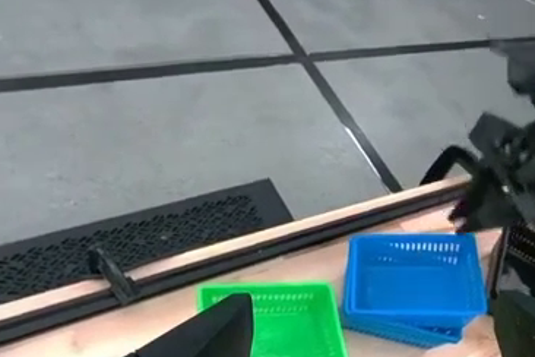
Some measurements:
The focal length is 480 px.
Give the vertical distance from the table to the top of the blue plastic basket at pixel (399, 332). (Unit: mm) Roughly 59 mm
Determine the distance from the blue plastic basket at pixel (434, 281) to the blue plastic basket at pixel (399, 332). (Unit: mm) Roughly 93 mm
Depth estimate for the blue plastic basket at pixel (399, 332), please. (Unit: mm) Roughly 588 mm
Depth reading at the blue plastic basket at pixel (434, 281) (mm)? Roughly 635 mm
